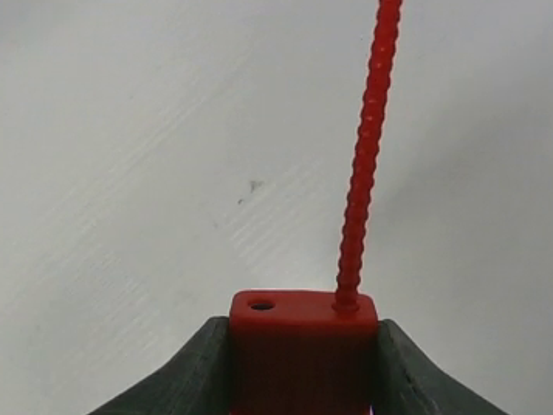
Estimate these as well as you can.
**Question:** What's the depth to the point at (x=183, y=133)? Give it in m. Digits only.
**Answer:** 0.303

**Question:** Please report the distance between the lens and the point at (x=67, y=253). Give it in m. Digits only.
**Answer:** 0.312

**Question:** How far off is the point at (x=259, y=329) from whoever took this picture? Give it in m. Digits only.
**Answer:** 0.129

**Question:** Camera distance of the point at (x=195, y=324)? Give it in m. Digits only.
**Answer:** 0.296

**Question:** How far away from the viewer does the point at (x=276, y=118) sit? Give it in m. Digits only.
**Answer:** 0.294

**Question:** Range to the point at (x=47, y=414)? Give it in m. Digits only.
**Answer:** 0.309

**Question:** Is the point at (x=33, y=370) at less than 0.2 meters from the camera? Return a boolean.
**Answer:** False

